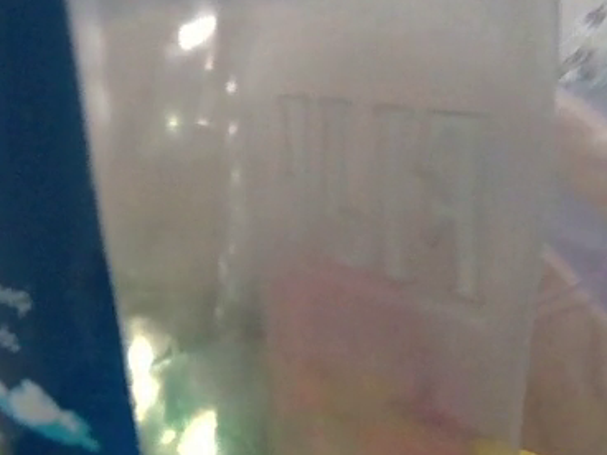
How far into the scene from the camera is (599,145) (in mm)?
190

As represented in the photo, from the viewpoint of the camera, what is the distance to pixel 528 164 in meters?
0.210

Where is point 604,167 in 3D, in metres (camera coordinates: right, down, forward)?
(0.087, -0.017, 0.191)

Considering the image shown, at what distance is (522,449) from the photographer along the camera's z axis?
27.2 centimetres

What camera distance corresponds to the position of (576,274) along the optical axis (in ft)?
0.715

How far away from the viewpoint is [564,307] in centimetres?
22.9

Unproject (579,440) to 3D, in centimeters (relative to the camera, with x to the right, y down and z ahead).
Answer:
(10.0, 7.8, 23.6)

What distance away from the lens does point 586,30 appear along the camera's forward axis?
1.213 feet

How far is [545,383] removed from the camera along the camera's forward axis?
9.76 inches

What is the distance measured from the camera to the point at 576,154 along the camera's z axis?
0.644 ft

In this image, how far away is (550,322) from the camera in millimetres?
237
